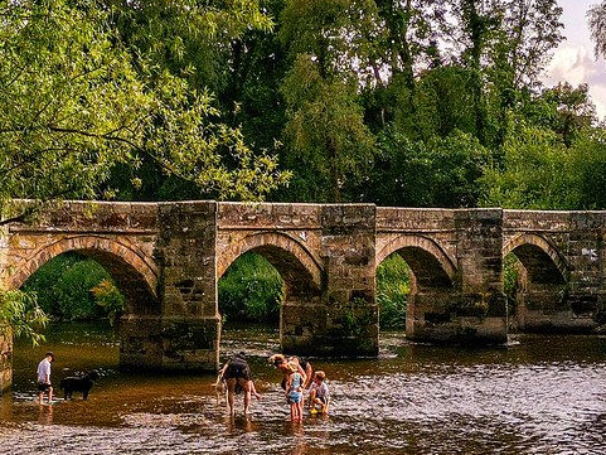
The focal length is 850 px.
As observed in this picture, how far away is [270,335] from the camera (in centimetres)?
3008

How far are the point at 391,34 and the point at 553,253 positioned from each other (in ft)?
46.0

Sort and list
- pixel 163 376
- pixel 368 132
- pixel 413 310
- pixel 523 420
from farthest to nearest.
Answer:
1. pixel 368 132
2. pixel 413 310
3. pixel 163 376
4. pixel 523 420

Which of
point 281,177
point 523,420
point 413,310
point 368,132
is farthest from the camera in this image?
point 368,132

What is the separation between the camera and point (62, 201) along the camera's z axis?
28.9 ft

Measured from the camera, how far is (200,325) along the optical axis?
2072 cm

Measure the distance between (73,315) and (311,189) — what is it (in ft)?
38.2

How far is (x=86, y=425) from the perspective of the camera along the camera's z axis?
49.0 ft

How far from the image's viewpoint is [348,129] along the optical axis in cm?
3513

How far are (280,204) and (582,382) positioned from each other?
349 inches

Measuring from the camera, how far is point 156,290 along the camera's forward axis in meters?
20.8

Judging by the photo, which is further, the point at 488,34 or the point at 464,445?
the point at 488,34

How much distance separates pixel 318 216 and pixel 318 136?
1095 centimetres

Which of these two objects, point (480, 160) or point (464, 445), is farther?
point (480, 160)

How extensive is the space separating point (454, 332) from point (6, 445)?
18.3m

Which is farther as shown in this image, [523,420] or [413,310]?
[413,310]

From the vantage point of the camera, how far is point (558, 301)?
32335 mm

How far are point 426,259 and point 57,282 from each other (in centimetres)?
1642

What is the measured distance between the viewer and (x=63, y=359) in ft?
77.2

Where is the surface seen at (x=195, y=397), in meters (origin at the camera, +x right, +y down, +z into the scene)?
(-2.29, 3.64, 17.92)

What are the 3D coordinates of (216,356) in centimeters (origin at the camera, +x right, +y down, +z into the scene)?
(-216, 319, 2087)

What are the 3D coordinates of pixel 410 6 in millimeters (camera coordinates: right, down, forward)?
(4870, -10137, 40944)

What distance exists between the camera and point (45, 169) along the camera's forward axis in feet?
27.2
